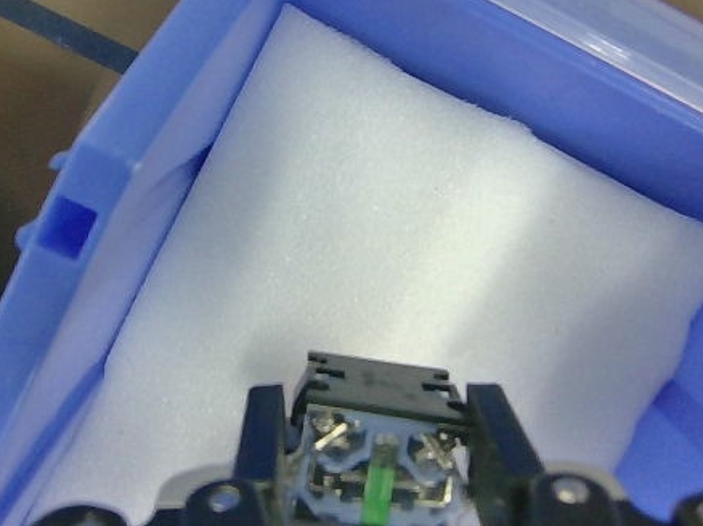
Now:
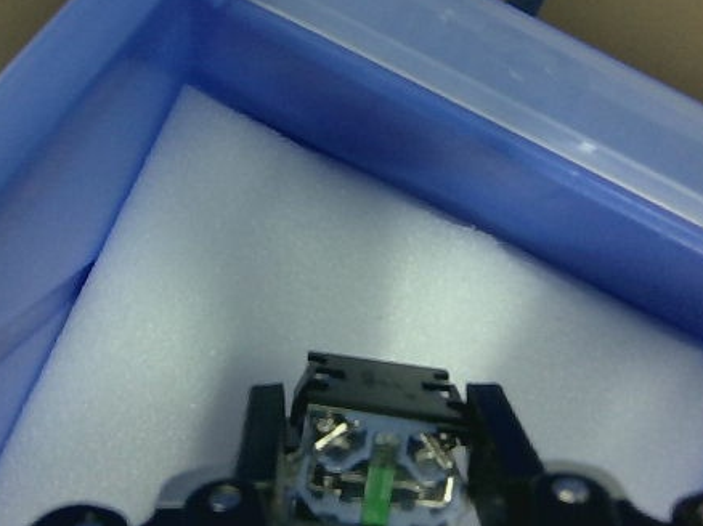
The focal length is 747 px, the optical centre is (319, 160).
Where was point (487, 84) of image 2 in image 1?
out of view
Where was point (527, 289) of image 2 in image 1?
[545, 174]
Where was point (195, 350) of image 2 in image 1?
[288, 216]
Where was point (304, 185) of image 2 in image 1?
[376, 85]
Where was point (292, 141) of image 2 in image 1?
[368, 50]
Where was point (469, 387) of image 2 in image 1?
on the gripper
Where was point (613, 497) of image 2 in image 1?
on the gripper
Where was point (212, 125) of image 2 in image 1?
[305, 36]
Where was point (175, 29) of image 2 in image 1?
out of view
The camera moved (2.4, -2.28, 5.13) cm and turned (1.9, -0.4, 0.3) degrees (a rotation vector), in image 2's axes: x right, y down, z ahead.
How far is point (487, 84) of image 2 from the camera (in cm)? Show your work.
Match in image 1: out of view, so can't triangulate
Estimated depth ≈ 15.2 cm
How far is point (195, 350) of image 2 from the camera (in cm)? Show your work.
Match in image 1: (288, 216)
Lens distortion: small
Corrected for the turn = (288, 216) rotated by (-1.9, 0.4, -0.3) degrees = (293, 241)
Parallax in y = 241 − 350 = -109 px
Pixels from centre = 241 − 160 = 81 px
Depth = (focal length × move down − pixels from centre × move ahead) ÷ parallax = (747 × (-2.28) − 81 × 5.13) ÷ (-109) = (-1703.16 − 415.53) ÷ (-109) = -2118.69 ÷ (-109) = 19.4 cm
